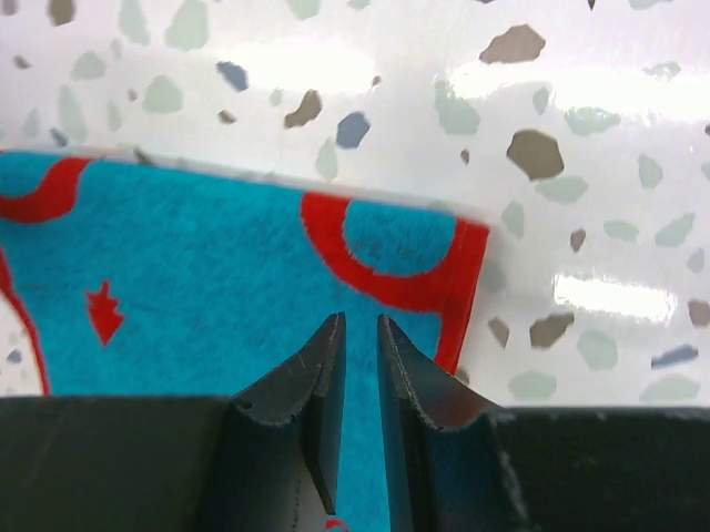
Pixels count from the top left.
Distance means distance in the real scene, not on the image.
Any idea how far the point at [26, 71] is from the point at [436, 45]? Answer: Around 0.202 m
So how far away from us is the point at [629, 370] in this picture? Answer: Around 0.174 m
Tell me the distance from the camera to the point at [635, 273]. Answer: Around 0.162 m
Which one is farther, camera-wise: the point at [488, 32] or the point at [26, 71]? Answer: The point at [26, 71]
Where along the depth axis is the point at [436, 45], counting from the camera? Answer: Around 0.157 m
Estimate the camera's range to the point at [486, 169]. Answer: Around 0.166 m
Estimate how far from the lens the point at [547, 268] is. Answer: Around 0.171 m
